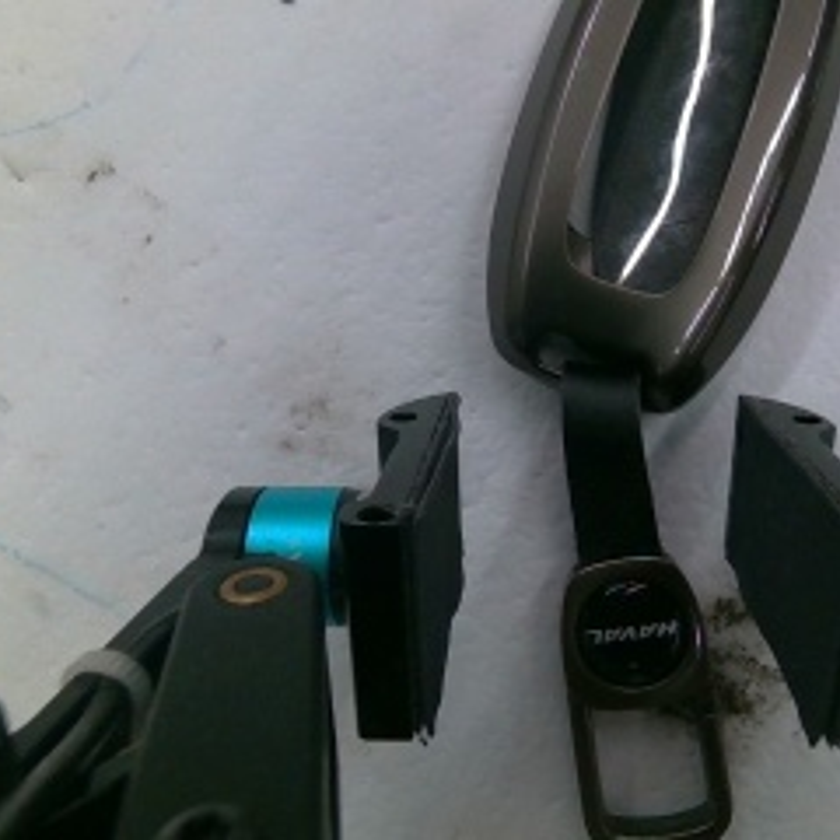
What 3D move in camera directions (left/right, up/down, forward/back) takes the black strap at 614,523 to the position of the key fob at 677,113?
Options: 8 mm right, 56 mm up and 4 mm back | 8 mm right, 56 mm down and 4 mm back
8 mm right, 56 mm up and 4 mm back
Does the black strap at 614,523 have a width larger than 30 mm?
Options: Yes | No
No
